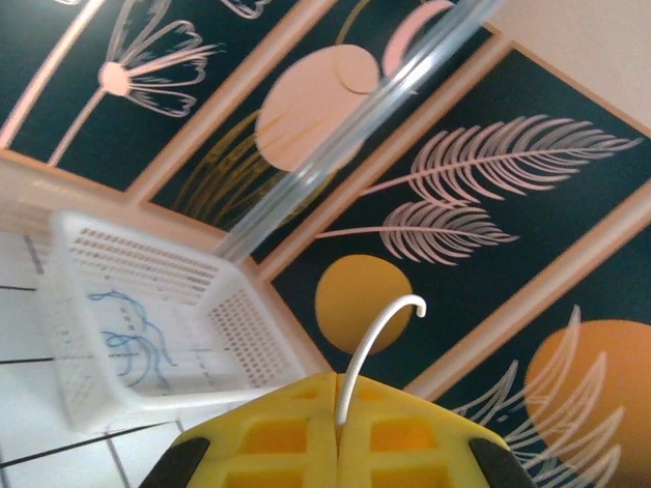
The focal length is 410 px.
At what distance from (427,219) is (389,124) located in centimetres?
19.8

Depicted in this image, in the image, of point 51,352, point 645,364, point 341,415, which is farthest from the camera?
point 645,364

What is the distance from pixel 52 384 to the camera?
416 mm

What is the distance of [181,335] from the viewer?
63.5cm

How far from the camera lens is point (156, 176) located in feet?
1.98

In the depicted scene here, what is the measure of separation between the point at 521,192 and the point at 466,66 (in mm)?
253

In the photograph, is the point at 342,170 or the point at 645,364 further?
the point at 342,170

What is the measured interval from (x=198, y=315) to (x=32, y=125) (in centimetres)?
37.8

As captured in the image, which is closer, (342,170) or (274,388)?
(274,388)

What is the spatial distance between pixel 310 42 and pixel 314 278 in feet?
1.31

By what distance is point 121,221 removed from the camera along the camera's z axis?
625mm

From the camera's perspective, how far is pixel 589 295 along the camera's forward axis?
591mm

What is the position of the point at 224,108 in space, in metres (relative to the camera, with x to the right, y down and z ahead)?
(-0.145, -0.195, 0.587)

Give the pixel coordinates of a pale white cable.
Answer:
(373,333)

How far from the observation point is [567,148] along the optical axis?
2.097 ft

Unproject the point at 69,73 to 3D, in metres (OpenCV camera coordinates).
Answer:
(-0.271, -0.182, 0.432)

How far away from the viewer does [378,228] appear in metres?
0.74

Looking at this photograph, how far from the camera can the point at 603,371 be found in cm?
56.7
